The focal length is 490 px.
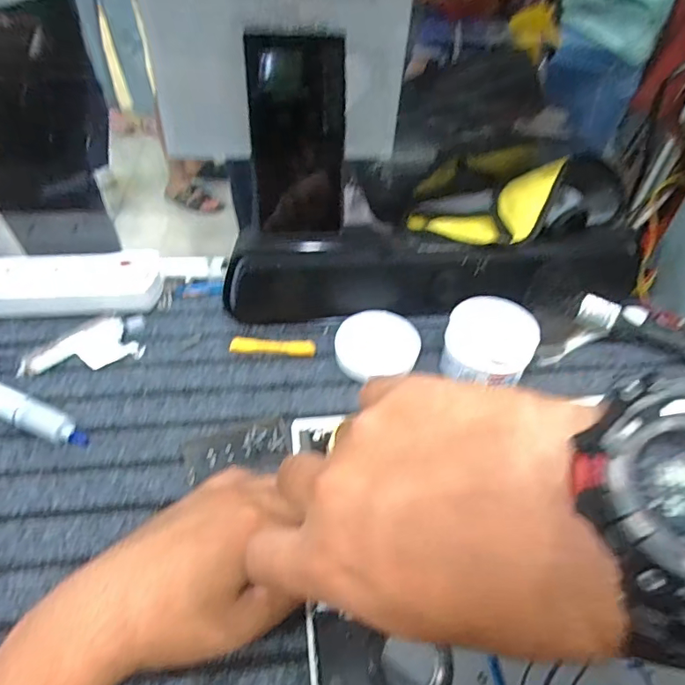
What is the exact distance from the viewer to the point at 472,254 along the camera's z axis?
0.48 meters

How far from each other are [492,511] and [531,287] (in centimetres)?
39.4

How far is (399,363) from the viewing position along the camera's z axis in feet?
1.50

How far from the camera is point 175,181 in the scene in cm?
215.2

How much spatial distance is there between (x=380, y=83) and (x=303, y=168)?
0.10 m

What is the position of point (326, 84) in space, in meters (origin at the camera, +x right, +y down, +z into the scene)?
(-0.014, -0.218, 0.416)

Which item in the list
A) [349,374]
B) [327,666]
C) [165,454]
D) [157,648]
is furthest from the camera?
[349,374]

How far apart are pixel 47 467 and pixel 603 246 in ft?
1.78

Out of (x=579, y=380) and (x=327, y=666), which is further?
(x=579, y=380)

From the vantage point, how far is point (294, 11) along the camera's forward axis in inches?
15.51

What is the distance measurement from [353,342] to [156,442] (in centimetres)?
19.4

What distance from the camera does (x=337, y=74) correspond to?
0.41 meters

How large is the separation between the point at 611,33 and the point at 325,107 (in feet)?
2.83

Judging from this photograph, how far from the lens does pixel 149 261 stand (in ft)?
1.73

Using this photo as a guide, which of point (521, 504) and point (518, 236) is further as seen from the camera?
point (518, 236)

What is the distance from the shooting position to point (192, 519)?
0.25 meters

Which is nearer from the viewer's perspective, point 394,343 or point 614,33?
point 394,343

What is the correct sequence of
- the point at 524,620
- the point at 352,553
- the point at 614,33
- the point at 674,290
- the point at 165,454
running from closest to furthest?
the point at 524,620, the point at 352,553, the point at 165,454, the point at 674,290, the point at 614,33

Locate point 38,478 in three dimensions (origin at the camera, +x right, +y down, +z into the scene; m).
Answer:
(-0.229, 0.102, 0.369)

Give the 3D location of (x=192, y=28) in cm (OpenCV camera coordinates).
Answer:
(-12.4, -25.8, 40.4)

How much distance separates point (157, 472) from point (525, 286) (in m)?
0.37

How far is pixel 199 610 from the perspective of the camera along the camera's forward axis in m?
0.23

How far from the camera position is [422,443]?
14.9 centimetres
